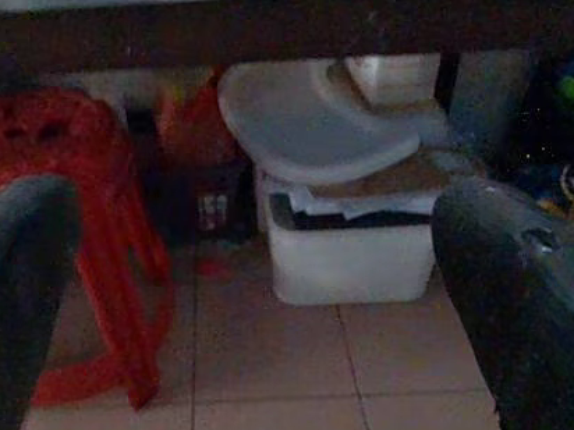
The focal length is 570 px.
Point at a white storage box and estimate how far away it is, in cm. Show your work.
Position in the image: (401, 78)
Opposite edges: (356, 81), (435, 78)
Apparent size = sqrt((435 - 356)^2 + (81 - 78)^2) = 79 px
Real size ≈ 14.3 cm
Distance from the camera = focal length * real size / apparent size = 570 * 14.3 / 79 = 103.2 cm
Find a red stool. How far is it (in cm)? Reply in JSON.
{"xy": [4, 139], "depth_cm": 75.4}
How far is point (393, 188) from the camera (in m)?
0.933
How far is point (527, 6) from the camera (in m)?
0.506
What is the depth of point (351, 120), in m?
1.033
